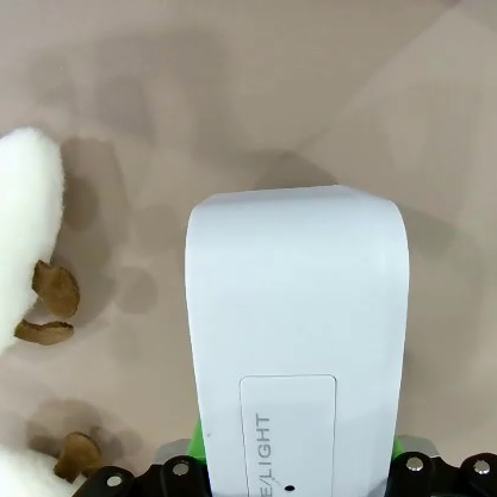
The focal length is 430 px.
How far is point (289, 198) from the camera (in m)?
0.087
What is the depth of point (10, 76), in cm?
14.2
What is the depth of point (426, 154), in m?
0.144
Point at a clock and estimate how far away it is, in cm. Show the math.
Pixel: (297, 359)
Endpoints: (195, 380), (402, 368)
Size in pixels = sqrt((402 - 195)**2 + (380 - 368)**2) = 207 px
Actual size ~ 4.4 cm
Distance from the camera = focal length * actual size / size in pixels = 430 * 4.4 / 207 = 9.1 cm
